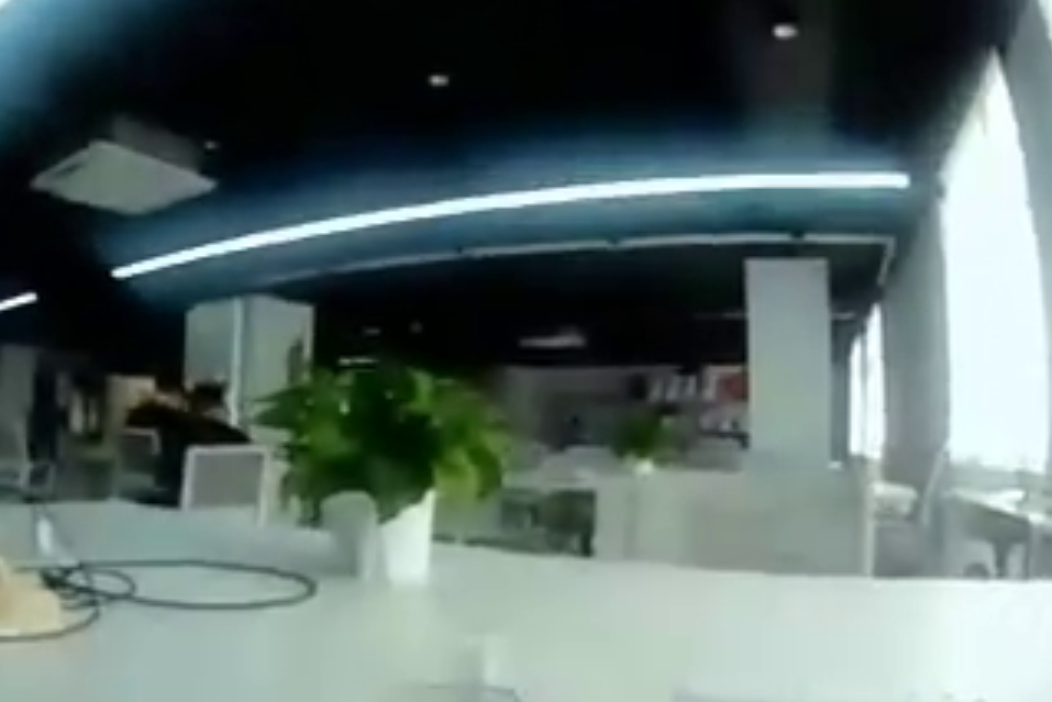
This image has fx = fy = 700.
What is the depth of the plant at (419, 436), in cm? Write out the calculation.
Real span ≈ 30.5 cm
Edge pixels: (286, 453), (502, 426)
Apparent span = √((502 - 286)² + (453 - 426)²) = 218 px
Depth = focal length × real span / apparent span = 700 × 30.5 / 218 = 97.9 cm
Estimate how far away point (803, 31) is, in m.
2.36
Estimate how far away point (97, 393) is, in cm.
481.4
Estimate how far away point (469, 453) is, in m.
0.96
